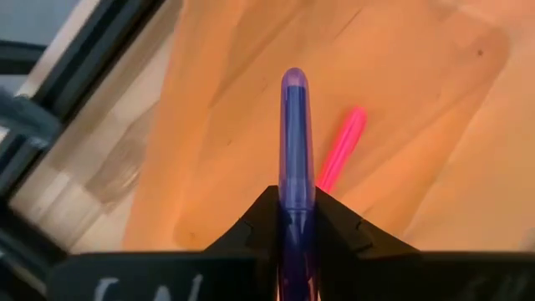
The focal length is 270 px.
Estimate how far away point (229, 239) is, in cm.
6.4
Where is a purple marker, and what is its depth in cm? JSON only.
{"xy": [298, 284], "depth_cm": 7.7}
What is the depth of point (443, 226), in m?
0.202
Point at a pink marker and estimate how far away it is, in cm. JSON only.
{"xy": [349, 135], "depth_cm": 17.9}
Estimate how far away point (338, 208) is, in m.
0.082
